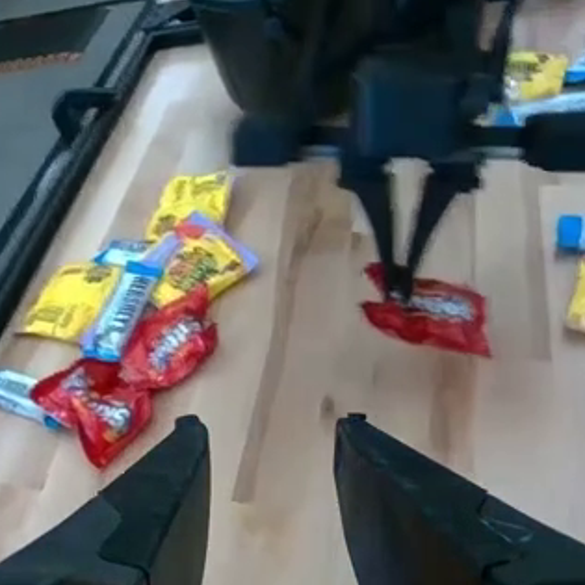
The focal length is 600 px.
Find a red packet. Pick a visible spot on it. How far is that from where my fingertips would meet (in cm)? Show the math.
Where the fingertips would meet: at (274, 443), depth ≈ 11.0 cm
Red packet: at (173, 340), depth ≈ 42.3 cm
Ahead = object depth - fingertip depth = 42.3 - 11.0 = 31.3 cm
Right of the fingertips ≈ -4.2 cm
Down from the fingertips ≈ -1.7 cm
Straight-line distance = sqrt(ahead^2 + right^2 + down^2) = sqrt(31.3^2 + (-4.2)^2 + (-1.7)^2) = 31.6 cm
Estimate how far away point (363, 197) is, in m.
0.319
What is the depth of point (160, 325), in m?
0.440
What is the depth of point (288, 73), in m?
0.502
